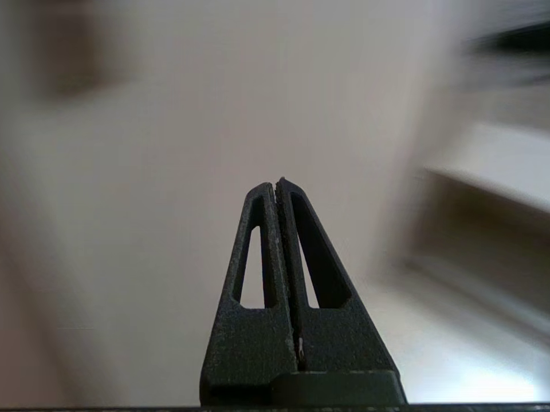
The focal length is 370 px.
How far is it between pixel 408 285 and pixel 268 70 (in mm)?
929

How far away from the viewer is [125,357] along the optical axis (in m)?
0.530

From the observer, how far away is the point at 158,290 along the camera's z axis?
50.8cm

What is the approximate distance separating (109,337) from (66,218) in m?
0.205

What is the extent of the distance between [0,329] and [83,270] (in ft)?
0.405

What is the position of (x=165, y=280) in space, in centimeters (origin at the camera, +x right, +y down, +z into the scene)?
(-15.5, 10.4, 50.8)

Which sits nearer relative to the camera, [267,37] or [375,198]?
[267,37]

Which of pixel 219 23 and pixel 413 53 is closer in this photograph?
pixel 219 23

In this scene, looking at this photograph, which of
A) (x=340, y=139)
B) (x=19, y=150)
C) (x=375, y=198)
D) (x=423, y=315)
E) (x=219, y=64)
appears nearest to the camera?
(x=19, y=150)

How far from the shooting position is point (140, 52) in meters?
0.368

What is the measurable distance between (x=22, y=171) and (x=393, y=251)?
91.6 cm

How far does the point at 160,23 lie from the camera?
14.51 inches

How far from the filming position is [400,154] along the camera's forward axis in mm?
833

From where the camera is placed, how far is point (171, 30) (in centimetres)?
37.9

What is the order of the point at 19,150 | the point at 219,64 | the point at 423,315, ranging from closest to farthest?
the point at 19,150
the point at 219,64
the point at 423,315

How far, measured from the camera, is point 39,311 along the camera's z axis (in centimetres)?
43.9

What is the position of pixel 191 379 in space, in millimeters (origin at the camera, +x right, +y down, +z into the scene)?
(-149, 310, 644)

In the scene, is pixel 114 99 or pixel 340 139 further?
pixel 340 139

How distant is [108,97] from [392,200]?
0.703 m

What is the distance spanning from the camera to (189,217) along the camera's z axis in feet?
1.609

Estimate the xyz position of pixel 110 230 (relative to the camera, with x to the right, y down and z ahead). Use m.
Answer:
(-0.196, 0.029, 0.423)

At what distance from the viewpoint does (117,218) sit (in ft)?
1.385

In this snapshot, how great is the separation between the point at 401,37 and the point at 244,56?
0.347m
